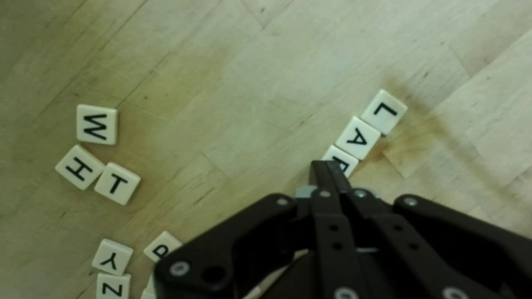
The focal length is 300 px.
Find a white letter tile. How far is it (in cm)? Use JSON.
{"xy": [350, 161], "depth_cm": 17.1}
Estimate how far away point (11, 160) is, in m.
0.163
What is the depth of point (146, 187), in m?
0.172
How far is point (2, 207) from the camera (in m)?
0.171
